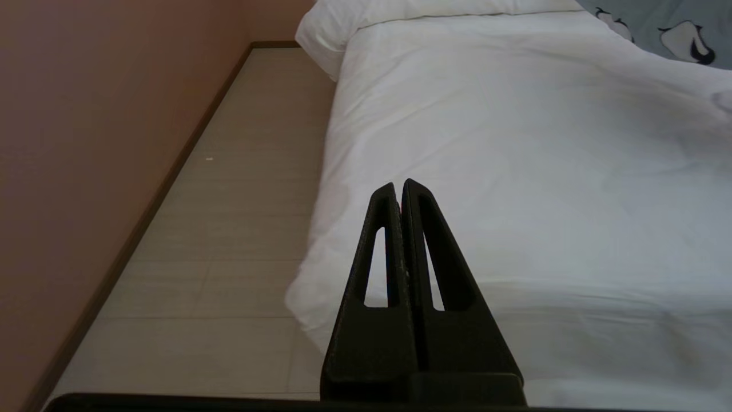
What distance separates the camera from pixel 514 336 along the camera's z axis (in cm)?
47.0

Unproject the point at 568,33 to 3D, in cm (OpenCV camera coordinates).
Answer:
(51.4, -44.8, 93.3)

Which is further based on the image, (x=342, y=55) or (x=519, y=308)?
(x=342, y=55)

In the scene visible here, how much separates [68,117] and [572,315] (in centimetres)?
121.2

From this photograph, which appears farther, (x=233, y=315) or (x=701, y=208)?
(x=233, y=315)

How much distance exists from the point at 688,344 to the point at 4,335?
4.010 feet

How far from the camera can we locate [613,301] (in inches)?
16.54

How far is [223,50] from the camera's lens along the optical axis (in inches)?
77.39

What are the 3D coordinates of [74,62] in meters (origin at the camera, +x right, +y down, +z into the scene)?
(-0.787, -0.394, 0.982)

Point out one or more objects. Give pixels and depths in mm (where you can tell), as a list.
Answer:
- bed [514,143]: 574 mm
- penguin pillow [675,28]

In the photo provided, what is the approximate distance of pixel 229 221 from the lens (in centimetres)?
128.3

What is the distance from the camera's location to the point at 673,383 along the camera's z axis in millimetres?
496

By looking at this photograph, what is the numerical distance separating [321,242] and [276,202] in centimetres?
91.8

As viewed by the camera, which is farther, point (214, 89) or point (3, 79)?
point (214, 89)

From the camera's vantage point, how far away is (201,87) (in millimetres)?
1702

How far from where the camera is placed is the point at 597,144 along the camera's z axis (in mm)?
568

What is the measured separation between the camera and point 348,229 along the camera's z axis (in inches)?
18.36

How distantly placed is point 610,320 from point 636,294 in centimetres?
4.5
